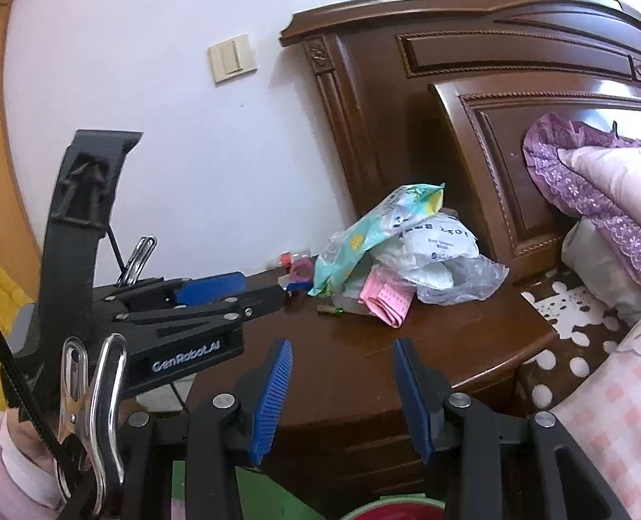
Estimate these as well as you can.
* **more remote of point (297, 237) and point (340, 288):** Point (297, 237)
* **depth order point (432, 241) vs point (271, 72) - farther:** Point (271, 72)
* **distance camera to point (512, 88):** 37 centimeters
